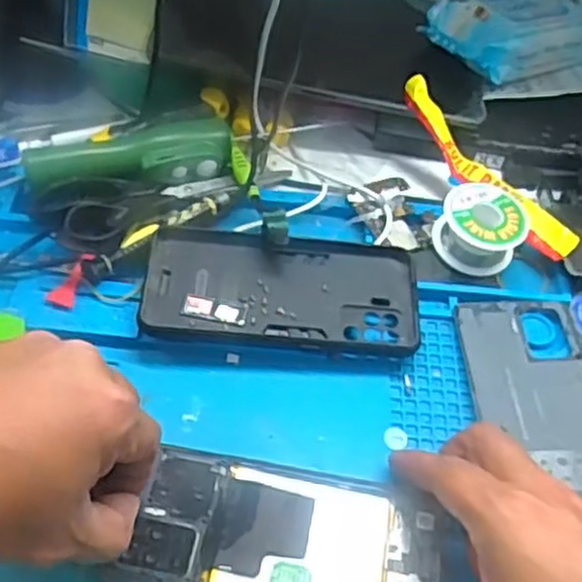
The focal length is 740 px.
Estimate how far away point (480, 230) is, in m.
0.459
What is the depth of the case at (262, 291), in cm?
44.6
